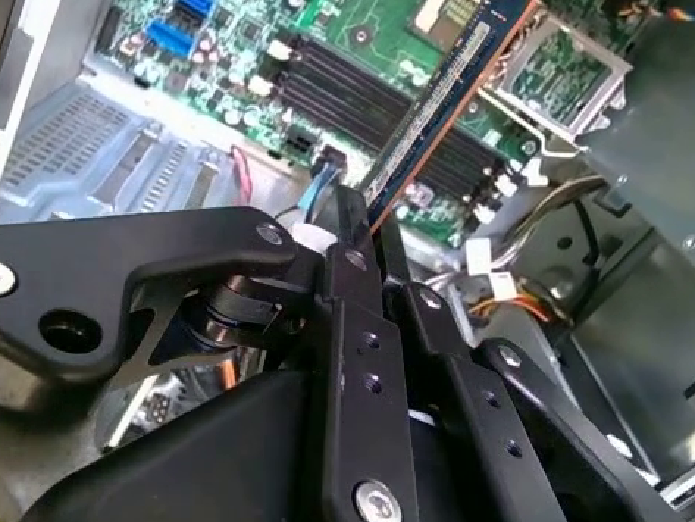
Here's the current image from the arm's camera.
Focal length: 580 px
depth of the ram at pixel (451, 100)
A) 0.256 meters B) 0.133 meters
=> B
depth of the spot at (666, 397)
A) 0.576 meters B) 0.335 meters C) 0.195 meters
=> B
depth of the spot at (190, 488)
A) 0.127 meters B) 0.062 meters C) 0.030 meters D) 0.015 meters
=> B
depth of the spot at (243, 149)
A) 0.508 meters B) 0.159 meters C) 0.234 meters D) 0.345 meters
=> D
